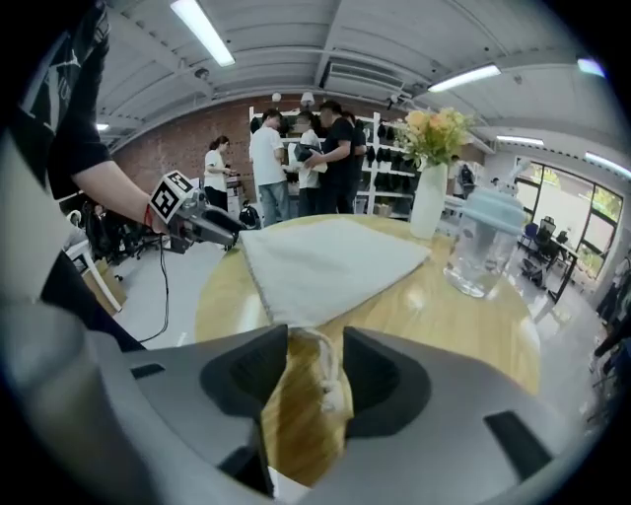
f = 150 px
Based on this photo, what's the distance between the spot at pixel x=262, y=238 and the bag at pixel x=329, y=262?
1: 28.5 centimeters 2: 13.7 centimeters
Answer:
2
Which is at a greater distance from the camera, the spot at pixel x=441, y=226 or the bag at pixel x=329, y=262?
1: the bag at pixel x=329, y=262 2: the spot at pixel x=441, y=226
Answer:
2
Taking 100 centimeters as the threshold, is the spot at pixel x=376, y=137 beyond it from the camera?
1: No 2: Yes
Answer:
2
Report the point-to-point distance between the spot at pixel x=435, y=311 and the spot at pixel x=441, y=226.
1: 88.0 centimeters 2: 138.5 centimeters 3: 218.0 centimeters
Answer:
2
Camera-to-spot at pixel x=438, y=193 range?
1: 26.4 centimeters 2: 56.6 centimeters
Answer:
1
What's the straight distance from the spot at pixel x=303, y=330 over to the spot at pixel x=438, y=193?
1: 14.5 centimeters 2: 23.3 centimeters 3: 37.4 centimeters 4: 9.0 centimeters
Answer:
3
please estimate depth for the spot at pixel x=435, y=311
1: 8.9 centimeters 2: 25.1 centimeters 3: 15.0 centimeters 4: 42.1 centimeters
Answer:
3
